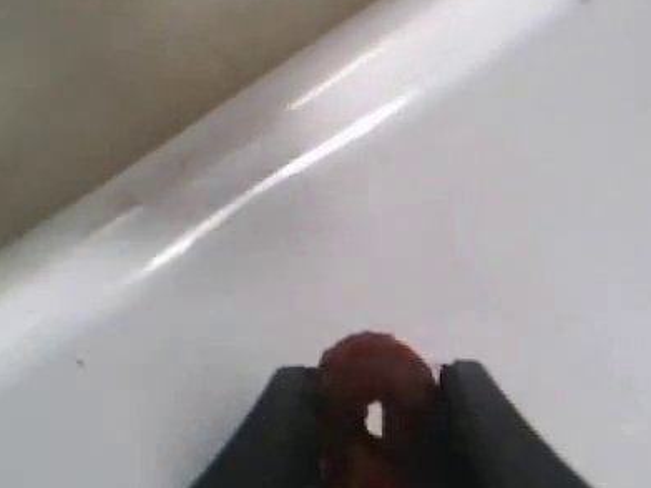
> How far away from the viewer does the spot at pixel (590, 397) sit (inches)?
6.4 in
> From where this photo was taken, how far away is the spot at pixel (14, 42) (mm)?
136 mm
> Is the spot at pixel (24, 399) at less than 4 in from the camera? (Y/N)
N
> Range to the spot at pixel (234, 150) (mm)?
138 mm
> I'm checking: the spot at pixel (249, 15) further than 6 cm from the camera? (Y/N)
Y
